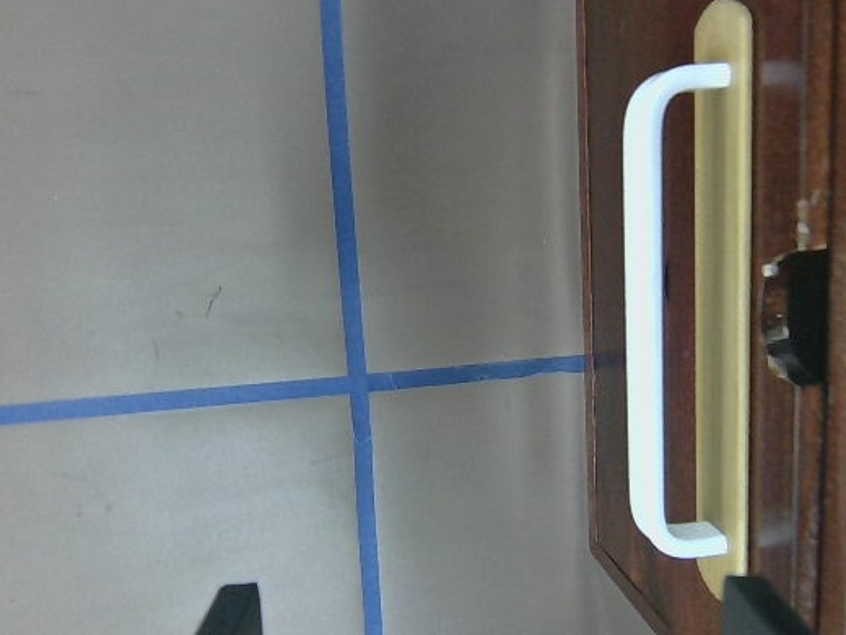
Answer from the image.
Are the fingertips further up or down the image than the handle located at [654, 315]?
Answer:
down
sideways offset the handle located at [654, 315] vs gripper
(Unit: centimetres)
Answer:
6.5 cm to the right
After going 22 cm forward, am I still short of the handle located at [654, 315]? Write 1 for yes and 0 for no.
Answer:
0
